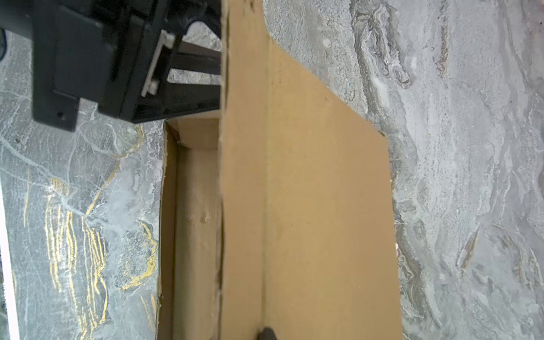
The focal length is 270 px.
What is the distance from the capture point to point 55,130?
8.28 inches

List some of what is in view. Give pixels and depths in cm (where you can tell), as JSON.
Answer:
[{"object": "tan-brown corrugated cardboard box", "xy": [326, 204], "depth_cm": 14.6}, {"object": "tan cardboard paper box", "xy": [193, 212]}, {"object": "grey veined stone tabletop", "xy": [501, 204], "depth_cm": 34.7}]

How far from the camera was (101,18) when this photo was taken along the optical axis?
82 millimetres

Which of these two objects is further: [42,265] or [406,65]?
[406,65]

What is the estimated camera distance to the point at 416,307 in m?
0.278

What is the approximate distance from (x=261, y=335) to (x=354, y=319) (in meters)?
0.095

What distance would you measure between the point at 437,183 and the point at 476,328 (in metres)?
0.145

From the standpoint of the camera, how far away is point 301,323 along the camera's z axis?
4.55 inches

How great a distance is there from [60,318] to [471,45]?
53.3 cm

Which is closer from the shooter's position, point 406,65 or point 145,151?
point 145,151

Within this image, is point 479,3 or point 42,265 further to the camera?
point 479,3

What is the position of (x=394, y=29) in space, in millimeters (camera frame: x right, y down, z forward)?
(146, -158, 360)

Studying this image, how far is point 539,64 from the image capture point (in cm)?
43.0

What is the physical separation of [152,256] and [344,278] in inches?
5.99

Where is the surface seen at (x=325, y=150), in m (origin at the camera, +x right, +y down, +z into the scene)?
(0.028, -0.010, 0.153)

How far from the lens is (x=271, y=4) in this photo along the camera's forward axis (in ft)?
1.018

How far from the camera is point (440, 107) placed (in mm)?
354

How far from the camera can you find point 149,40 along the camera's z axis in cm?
10.0
